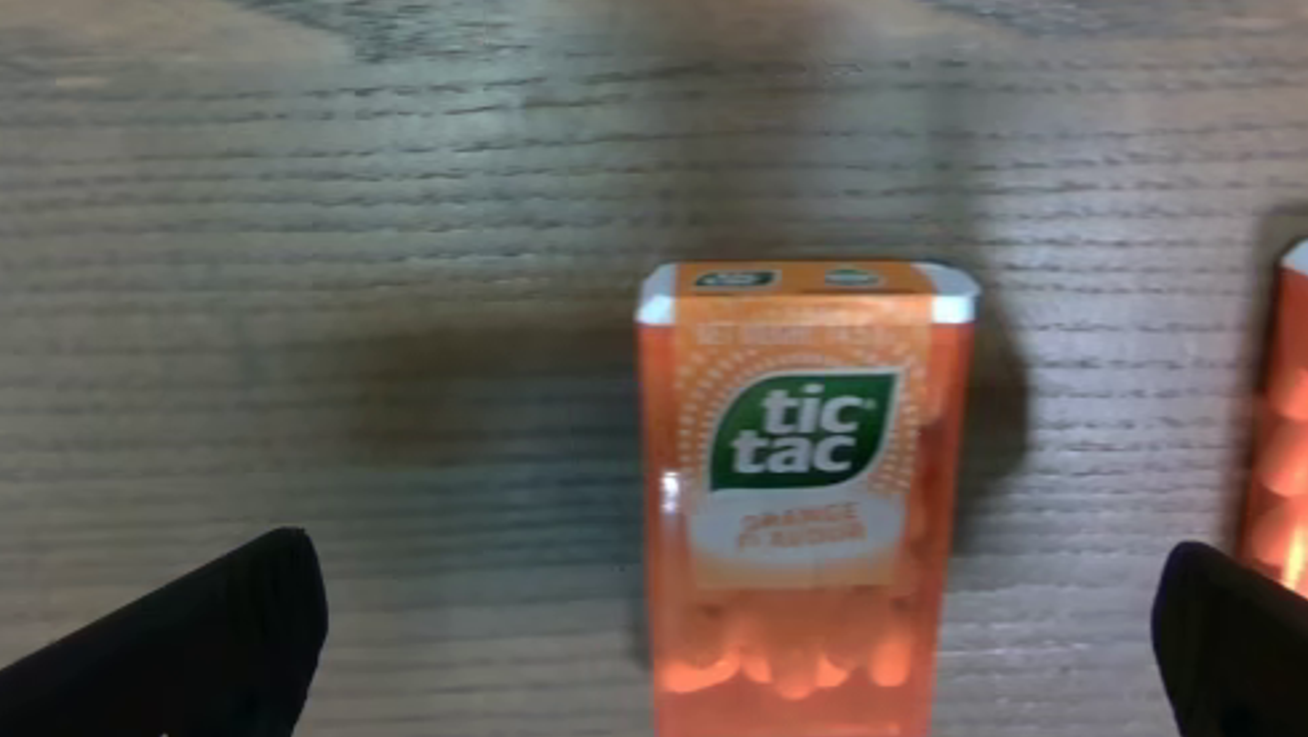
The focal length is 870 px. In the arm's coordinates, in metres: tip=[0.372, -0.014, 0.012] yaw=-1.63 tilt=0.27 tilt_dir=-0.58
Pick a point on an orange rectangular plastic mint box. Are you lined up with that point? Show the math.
Orange rectangular plastic mint box: pixel (802, 353)
Where the gripper would land: (719, 560)
Offset right in the picture ≈ 0.009 m
Offset up in the picture ≈ 0.027 m
Picture right, in the arm's axes = (cos(yaw), sin(yaw)) = (cos(-1.63), sin(-1.63)) = (-0.059, -0.998)
Picture up, in the arm's axes = (-sin(yaw), cos(yaw)) = (0.998, -0.059)
Move = offset right * picture right + offset up * picture up = 0.009 * (-0.059, -0.998) + 0.027 * (0.998, -0.059) = (0.026, -0.011) m
New position = tip + move = (0.372, -0.014) + (0.026, -0.011) = (0.398, -0.025) m
Distance to move = sqrt(0.026^2 + (-0.011)^2) = 0.028 m
Lined up (within 0.02 m)? 0.028 >= 0.02, so no
